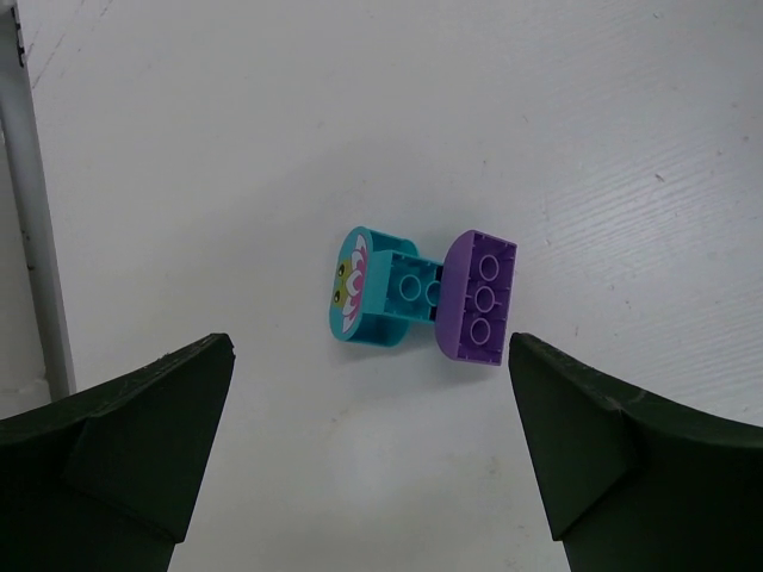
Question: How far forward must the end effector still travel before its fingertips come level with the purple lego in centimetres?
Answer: Roughly 7.1 centimeters.

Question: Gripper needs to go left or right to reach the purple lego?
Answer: My answer: right.

